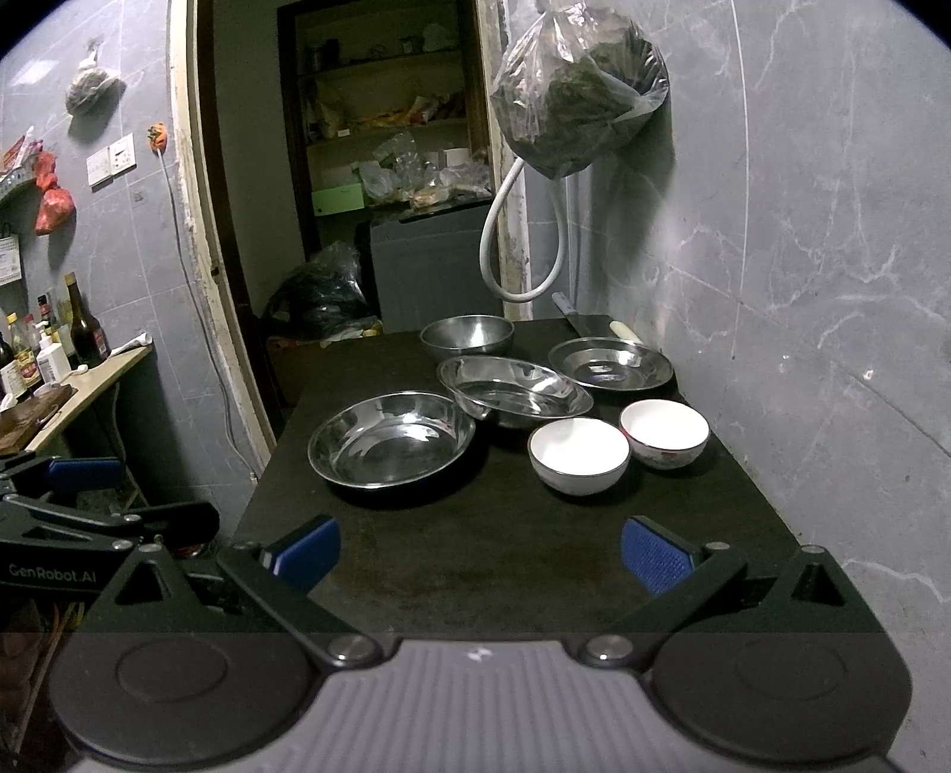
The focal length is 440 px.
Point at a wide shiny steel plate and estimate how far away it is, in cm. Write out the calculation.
Location: (393, 439)
Opposite edges: (309, 460), (473, 421)
Apparent span = √((473 − 309)² + (460 − 421)²) = 169 px
Actual span ≈ 16.6 cm
Depth = focal length × actual span ÷ apparent span = 440 × 16.6 ÷ 169 = 43.2 cm
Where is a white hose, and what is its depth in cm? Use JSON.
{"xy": [485, 239], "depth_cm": 79.0}
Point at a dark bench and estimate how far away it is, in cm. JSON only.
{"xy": [506, 565], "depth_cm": 31.5}
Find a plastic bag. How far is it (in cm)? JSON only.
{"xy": [577, 90], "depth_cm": 38.9}
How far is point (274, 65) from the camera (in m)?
1.434
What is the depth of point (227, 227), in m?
0.923
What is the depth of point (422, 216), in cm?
124.7
